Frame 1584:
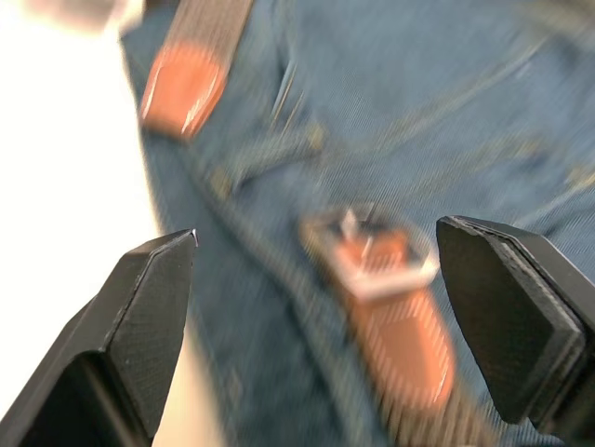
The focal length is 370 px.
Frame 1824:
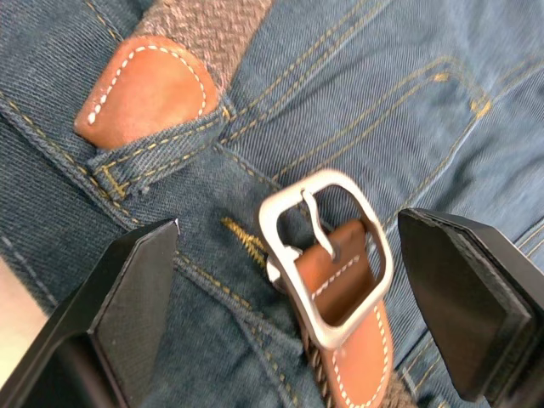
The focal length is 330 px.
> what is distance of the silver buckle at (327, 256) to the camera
I'd say 11.2 cm.
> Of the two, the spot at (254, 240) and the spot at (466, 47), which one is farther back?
It would be the spot at (466, 47).
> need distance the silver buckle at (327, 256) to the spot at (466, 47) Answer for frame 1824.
That's roughly 14.5 cm.
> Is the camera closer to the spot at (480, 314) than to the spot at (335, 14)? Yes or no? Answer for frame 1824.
Yes
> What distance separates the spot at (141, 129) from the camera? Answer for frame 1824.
The spot at (141, 129) sits about 9.9 cm away.
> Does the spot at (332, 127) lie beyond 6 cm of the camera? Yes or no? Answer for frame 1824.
Yes
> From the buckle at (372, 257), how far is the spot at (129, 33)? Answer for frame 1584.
I'd say 20.0 cm.
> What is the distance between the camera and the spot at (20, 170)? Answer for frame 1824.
I'd say 9.1 cm.
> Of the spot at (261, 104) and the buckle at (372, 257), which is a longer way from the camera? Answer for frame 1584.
My answer is the spot at (261, 104).
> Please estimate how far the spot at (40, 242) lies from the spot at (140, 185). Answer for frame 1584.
It comes to 4.8 cm.
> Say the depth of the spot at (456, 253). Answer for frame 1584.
Estimated at 9.1 cm.
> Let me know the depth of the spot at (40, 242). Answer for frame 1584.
Roughly 15.7 cm from the viewpoint.
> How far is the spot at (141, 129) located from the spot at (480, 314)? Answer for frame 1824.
9.7 cm or so.
